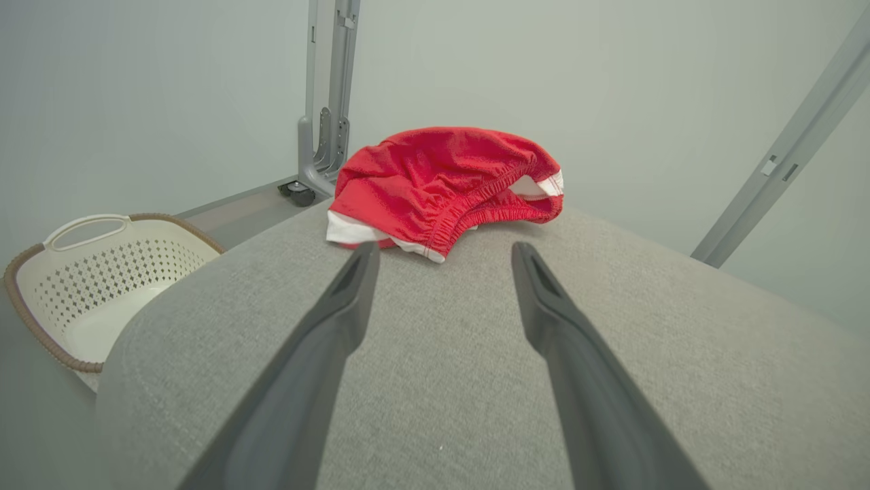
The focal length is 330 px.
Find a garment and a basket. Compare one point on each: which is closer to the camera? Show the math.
Garment: at (442, 184), depth ≈ 33.4 cm
Basket: at (96, 286), depth ≈ 59.9 cm
Depths: 33.4 < 59.9
Answer: garment
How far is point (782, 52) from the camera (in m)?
0.527
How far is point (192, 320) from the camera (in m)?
0.230
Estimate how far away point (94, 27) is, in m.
0.479
